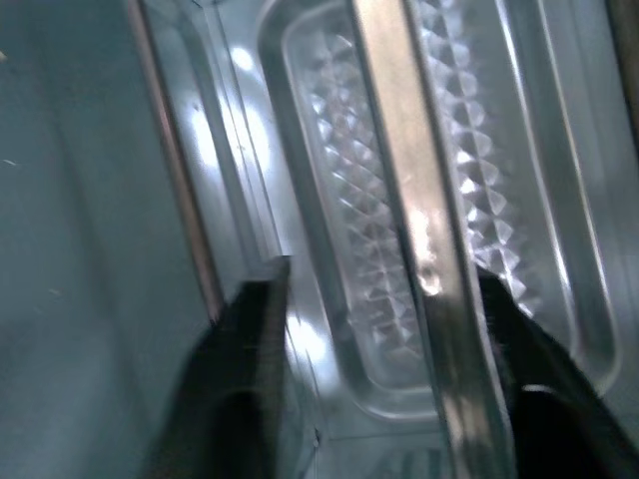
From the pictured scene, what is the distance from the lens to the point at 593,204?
0.596 ft

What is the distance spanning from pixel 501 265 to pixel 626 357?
74 mm

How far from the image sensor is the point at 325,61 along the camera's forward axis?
191 mm

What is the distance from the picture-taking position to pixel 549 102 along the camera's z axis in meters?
0.19

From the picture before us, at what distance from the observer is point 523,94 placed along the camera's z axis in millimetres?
180

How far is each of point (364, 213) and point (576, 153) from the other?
105mm

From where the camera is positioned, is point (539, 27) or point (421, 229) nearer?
point (421, 229)

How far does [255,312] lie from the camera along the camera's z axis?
76mm

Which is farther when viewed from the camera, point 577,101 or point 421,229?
point 577,101

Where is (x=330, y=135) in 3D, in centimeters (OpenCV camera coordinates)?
(0.9, -5.6, 21.2)

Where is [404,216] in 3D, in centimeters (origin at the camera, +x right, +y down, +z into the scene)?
(1.4, -0.4, 6.3)

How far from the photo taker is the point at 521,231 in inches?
7.49

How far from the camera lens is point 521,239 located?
191 millimetres

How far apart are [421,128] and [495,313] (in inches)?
1.40

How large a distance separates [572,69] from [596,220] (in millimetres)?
69

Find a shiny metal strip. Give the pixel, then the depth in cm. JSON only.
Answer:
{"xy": [418, 230], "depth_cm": 6.2}

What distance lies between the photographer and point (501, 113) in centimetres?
18.1

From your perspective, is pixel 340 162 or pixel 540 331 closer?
pixel 540 331
